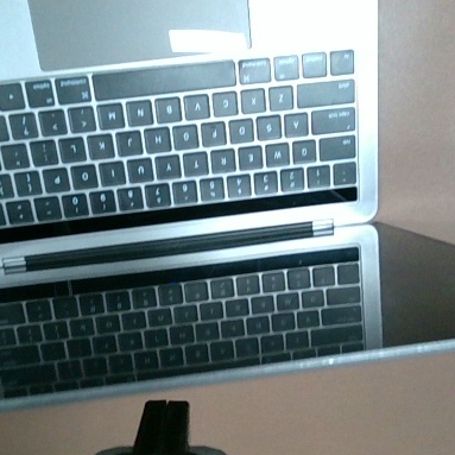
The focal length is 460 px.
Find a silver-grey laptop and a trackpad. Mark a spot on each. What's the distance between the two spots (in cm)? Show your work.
Silver-grey laptop: at (122, 119), depth ≈ 30.0 cm
Trackpad: at (99, 14), depth ≈ 28.2 cm
Difference across the image ≈ 6.1 cm
Depth difference = 30.0 − 28.2 = 1.8 cm
Distance = √(difference across the image² + depth difference²) = √(6.1² + 1.8²) = 6.4 cm
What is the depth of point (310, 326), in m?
0.204
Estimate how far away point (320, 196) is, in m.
0.328
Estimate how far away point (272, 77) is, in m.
0.302
